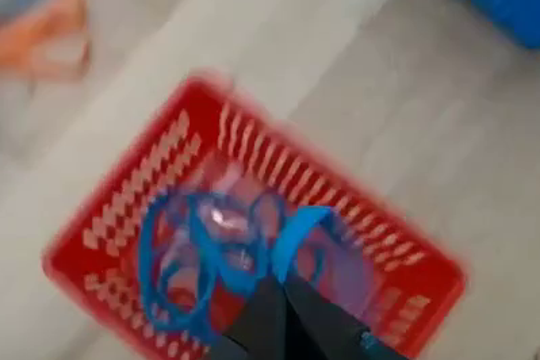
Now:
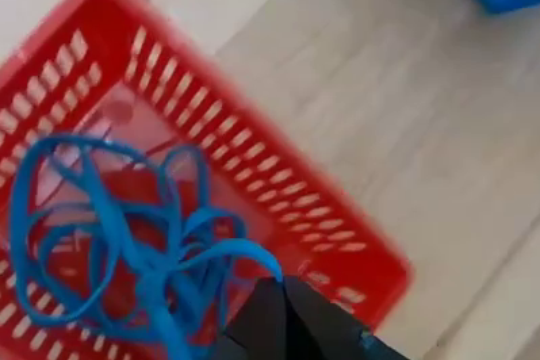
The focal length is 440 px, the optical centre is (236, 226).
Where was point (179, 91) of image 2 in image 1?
[256, 147]
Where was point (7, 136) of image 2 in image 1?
[136, 196]
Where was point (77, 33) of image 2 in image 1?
[181, 116]
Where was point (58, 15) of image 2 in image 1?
[165, 107]
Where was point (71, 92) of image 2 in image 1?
[178, 160]
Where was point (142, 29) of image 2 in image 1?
[226, 105]
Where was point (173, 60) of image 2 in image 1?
[250, 124]
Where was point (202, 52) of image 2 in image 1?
[275, 115]
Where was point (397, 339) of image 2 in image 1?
[485, 355]
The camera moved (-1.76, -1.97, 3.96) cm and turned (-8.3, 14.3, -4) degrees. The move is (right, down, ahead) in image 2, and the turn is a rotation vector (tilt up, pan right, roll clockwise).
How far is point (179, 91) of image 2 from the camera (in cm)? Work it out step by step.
In image 1: (256, 147)
Lens distortion: small
Without the rotation = (256, 147) rotated by (8.3, -14.3, 4) degrees = (152, 74)
Shift in x = 152 - 179 = -27 px
Pixels from centre = 152 - 236 = -84 px
Depth = (focal length * move right - pixels from centre * move ahead) / shift = (440 * (-1.76) - (-84) * 3.96) / (-27) = (-774.4 - (-332.64)) / (-27) = -441.76 / (-27) = 16.4 cm
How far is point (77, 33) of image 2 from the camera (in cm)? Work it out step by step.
In image 1: (181, 116)
Lens distortion: small
Without the rotation = (181, 116) rotated by (8.3, -14.3, 4) degrees = (69, 27)
Shift in x = 69 - 77 = -8 px, too small to triangulate
Depth by eye ≈ 14.1 cm
